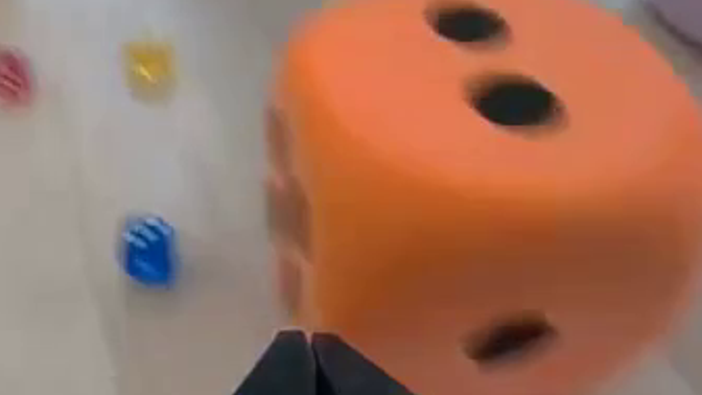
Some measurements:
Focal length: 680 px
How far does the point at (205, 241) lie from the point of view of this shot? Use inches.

8.2

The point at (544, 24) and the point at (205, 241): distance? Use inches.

4.5

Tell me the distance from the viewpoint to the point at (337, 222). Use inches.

5.0

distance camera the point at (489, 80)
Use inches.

5.4

